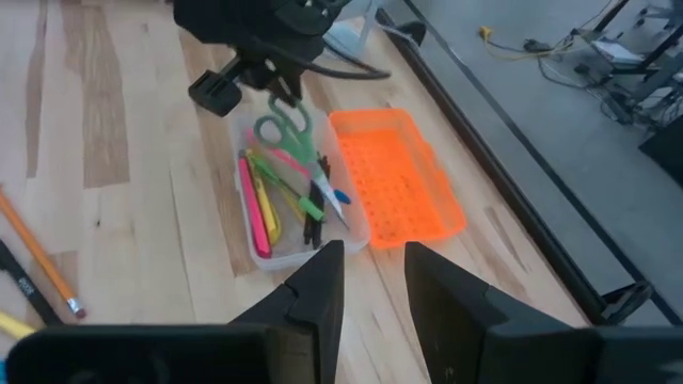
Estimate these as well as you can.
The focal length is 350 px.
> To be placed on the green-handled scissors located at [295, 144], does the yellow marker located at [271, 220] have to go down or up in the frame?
up
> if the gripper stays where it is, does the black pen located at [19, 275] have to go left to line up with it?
no
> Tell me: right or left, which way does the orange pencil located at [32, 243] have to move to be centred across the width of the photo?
right
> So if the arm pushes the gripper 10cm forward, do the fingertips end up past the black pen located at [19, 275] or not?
no
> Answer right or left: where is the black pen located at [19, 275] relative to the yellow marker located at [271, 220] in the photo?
left
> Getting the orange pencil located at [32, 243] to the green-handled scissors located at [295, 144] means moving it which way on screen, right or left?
right
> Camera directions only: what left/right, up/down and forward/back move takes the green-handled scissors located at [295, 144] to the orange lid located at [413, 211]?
right 16cm, then down 9cm, then forward 3cm
